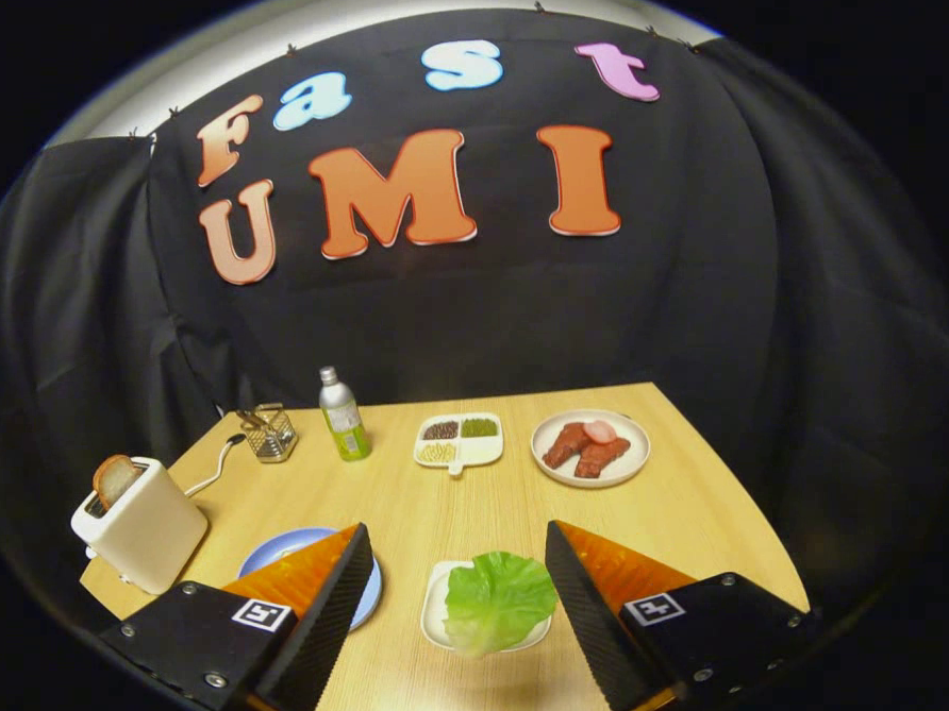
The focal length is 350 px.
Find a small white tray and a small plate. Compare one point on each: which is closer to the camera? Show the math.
Small white tray: at (479, 451), depth ≈ 59.0 cm
Small plate: at (621, 470), depth ≈ 49.1 cm
Depths: 49.1 < 59.0
Closer: small plate
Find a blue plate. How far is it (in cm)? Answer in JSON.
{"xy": [304, 536], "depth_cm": 41.6}
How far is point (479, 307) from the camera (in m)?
0.755
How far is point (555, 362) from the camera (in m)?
0.801
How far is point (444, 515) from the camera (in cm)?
46.9
